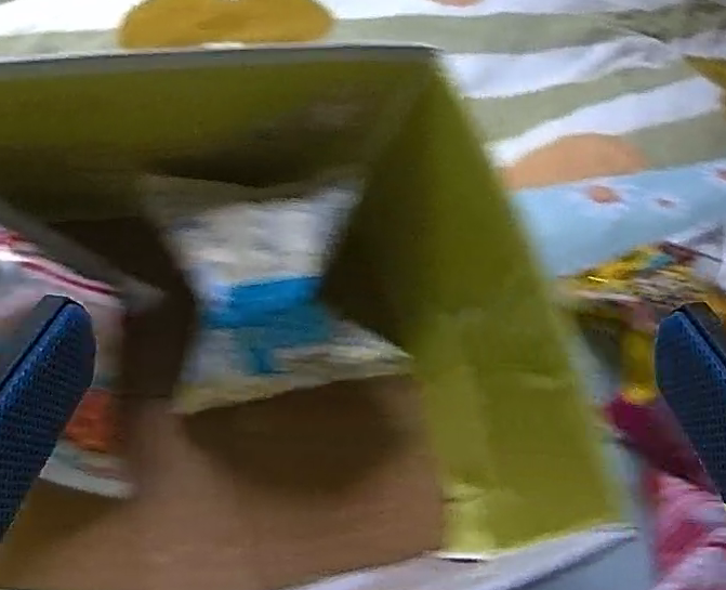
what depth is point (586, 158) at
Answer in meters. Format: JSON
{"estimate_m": 0.658}
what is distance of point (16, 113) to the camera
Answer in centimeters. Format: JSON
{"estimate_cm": 28.9}
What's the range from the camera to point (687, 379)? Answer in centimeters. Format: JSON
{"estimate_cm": 10.7}
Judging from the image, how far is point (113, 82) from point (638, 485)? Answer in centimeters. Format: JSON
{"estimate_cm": 35.4}
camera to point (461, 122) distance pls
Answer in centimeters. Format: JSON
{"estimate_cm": 30.4}
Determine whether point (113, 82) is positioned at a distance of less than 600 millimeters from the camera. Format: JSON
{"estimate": true}
